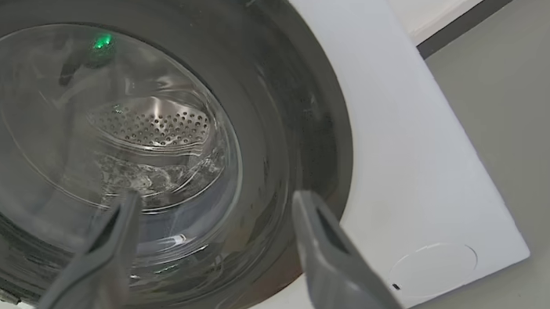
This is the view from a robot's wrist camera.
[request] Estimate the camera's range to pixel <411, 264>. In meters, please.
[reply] Roughly 0.526 m.
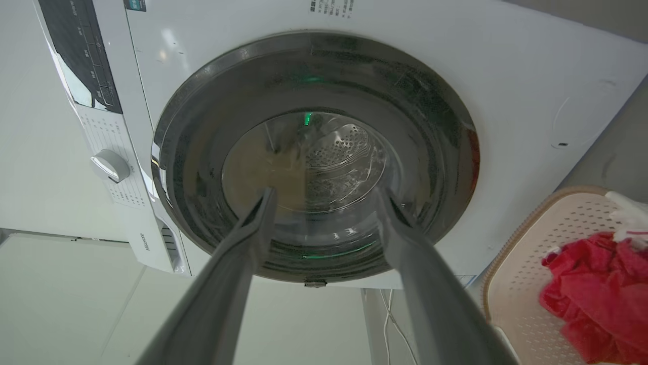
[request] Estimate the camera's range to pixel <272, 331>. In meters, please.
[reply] Roughly 1.229 m.
